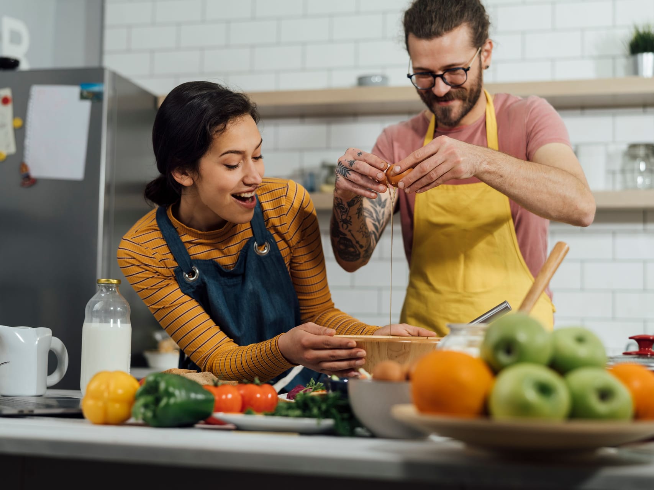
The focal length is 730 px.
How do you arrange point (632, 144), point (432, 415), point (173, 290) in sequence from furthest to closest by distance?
point (632, 144) > point (173, 290) > point (432, 415)

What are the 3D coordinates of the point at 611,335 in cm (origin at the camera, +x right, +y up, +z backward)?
(124, -39, -318)

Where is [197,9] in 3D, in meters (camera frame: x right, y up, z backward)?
(-0.66, 1.20, -3.71)

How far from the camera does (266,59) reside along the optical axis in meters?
3.62

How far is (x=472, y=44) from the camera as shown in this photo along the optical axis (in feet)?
6.45

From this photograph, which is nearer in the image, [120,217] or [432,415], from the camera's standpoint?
[432,415]

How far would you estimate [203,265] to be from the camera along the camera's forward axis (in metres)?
1.77

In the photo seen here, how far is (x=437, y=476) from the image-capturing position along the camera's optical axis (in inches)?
30.8

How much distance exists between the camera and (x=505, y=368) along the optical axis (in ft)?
2.60

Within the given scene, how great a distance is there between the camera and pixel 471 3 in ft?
6.50

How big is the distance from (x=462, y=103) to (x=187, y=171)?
2.56ft

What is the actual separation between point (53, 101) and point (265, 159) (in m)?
1.01

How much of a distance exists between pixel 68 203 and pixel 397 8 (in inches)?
69.3

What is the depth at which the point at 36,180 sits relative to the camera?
3.11 m

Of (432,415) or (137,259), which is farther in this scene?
(137,259)

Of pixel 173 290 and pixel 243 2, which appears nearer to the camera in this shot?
pixel 173 290

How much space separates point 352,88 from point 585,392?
2.72 metres

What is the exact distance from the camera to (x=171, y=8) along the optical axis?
3738 mm

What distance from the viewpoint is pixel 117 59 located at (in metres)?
3.80

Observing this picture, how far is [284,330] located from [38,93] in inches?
75.2

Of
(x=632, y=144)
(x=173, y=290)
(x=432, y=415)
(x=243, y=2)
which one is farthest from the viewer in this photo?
(x=243, y=2)

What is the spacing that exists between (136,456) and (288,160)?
9.10 feet

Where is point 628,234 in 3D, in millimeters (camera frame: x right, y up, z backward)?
(1318, 46, -3197)
